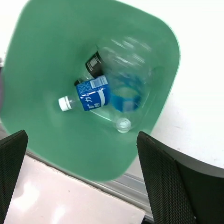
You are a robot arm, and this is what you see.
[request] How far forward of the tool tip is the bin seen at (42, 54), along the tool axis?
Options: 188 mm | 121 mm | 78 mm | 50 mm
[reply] 188 mm
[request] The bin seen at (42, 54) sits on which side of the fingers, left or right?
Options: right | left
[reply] left
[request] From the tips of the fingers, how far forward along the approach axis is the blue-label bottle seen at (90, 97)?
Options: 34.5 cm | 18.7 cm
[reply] 18.7 cm
